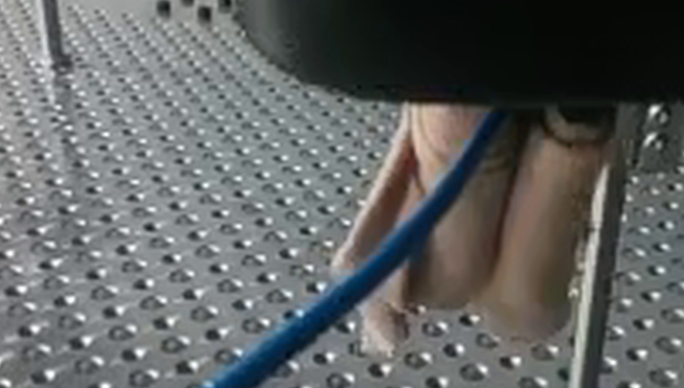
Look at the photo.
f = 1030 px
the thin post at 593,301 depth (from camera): 26.2cm
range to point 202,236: 42.5cm
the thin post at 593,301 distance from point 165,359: 15.4cm
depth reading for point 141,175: 47.5cm
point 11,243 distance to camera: 41.9cm
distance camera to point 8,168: 47.9cm
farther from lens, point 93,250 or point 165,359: point 93,250
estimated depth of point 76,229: 43.0cm
